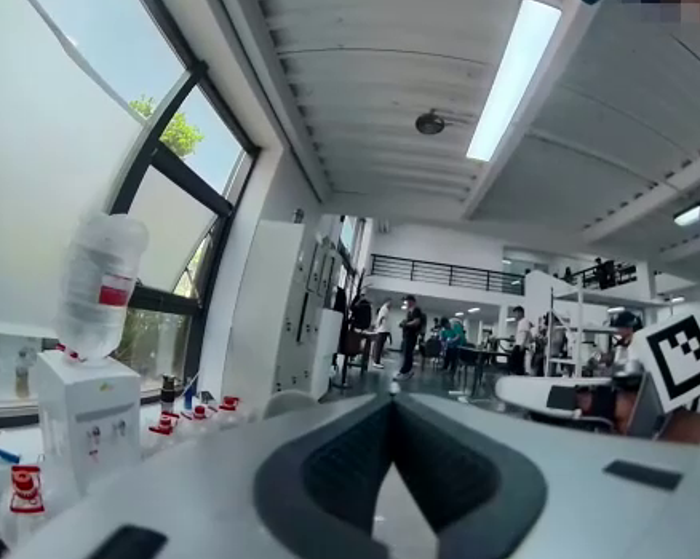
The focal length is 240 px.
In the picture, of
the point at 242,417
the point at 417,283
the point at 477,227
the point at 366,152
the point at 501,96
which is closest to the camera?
the point at 501,96

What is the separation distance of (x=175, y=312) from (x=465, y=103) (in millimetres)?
2583

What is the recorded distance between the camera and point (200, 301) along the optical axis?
176.4 cm

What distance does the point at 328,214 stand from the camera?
11.263 feet

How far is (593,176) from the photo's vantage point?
153.4 cm

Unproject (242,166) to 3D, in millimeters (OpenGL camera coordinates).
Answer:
(-997, 1002, -2035)

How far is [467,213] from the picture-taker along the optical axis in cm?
260.4

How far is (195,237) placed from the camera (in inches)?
68.91

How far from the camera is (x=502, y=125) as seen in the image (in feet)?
3.834

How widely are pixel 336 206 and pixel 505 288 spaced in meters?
3.526

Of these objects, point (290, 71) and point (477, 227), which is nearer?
point (290, 71)

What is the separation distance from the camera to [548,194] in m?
2.045

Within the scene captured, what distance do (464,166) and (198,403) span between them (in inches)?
119.89

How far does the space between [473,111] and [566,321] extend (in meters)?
2.670

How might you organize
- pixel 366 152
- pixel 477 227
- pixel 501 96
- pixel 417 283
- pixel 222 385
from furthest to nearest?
pixel 417 283 → pixel 477 227 → pixel 366 152 → pixel 222 385 → pixel 501 96

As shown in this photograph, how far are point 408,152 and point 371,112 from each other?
0.571m

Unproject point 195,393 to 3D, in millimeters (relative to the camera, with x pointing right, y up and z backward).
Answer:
(-1200, -855, -1645)

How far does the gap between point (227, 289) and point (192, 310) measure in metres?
0.308

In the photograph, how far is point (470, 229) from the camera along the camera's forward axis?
9.054 ft

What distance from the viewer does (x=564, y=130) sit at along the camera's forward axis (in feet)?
4.121

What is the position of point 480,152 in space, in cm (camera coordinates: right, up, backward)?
(91.7, 94.0, -146.4)

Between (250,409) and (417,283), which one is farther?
(417,283)
